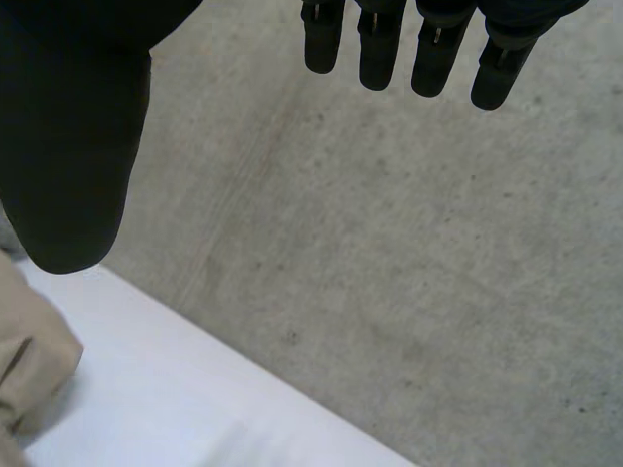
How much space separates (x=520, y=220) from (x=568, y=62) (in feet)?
0.828

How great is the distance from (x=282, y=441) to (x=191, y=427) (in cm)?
12.9

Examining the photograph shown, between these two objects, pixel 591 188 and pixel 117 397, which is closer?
pixel 117 397

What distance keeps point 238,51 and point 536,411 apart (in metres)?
0.767

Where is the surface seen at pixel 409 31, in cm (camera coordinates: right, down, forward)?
(16.1, -33.2, 64.3)

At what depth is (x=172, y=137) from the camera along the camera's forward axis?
71.8 cm

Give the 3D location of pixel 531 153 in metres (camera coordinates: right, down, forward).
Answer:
(0.339, -0.123, 0.611)

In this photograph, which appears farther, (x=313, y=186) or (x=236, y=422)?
(x=313, y=186)

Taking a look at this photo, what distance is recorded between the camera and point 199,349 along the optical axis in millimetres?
629

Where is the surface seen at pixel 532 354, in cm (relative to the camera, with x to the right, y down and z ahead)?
(33.8, 18.5, 61.0)

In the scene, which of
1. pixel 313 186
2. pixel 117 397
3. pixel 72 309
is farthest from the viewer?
pixel 313 186

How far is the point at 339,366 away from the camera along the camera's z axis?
0.663 meters

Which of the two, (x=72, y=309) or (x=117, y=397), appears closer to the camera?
(x=117, y=397)

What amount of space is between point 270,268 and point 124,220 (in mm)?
297

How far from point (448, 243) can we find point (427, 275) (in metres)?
0.061

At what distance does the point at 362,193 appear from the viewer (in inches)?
25.85

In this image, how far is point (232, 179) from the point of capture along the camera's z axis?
0.697 meters

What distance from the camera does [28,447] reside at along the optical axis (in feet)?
1.060

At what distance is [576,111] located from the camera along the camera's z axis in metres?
0.600

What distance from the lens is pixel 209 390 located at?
0.534 m

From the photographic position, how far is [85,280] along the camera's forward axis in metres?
0.648

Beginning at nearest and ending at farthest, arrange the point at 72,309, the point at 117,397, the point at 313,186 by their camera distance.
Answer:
1. the point at 117,397
2. the point at 72,309
3. the point at 313,186

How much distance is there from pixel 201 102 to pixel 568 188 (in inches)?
24.53
